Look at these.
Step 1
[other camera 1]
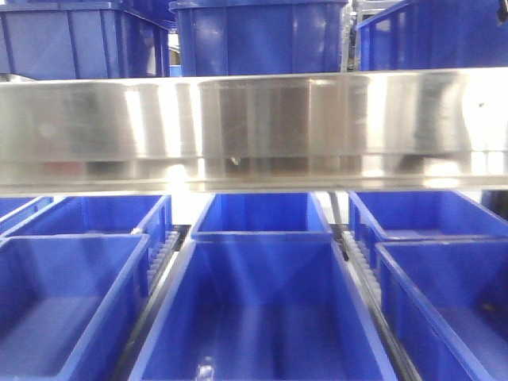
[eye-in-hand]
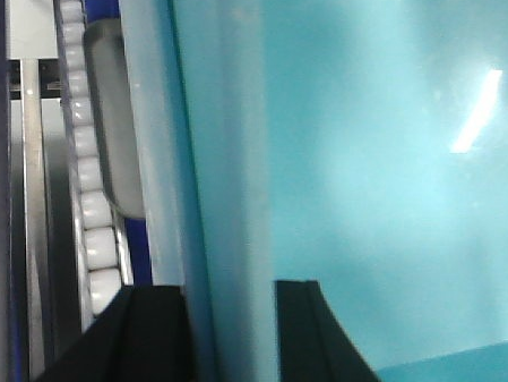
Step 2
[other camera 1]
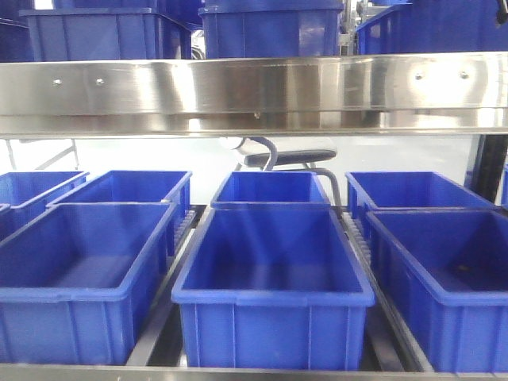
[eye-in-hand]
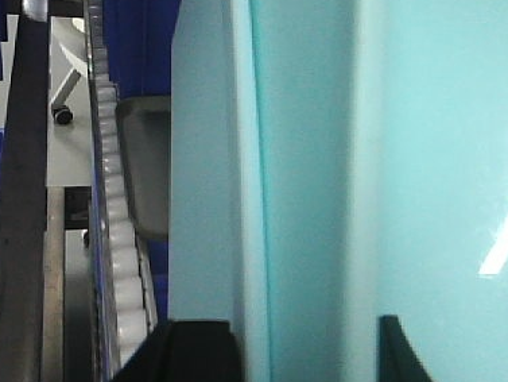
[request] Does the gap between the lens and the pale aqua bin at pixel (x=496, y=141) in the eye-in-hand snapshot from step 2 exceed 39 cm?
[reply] no
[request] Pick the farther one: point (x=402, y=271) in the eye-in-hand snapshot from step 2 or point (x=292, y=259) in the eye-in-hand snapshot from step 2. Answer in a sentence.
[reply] Point (x=402, y=271) in the eye-in-hand snapshot from step 2 sits farther back.
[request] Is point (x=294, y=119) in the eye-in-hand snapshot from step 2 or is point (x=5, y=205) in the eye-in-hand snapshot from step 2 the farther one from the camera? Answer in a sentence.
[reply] It's point (x=5, y=205) in the eye-in-hand snapshot from step 2.
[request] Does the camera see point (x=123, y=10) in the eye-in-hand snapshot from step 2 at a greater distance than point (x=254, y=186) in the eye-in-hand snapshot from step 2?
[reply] yes
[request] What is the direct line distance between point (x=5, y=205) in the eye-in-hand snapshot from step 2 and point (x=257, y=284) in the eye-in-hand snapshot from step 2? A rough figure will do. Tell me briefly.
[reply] Around 52 cm.
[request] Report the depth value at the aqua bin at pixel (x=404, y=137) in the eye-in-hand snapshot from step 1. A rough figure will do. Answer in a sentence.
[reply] The camera is 23 cm from the aqua bin at pixel (x=404, y=137) in the eye-in-hand snapshot from step 1.
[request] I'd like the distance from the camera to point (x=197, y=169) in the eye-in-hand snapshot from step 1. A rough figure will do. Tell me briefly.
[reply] 10 cm from the camera.
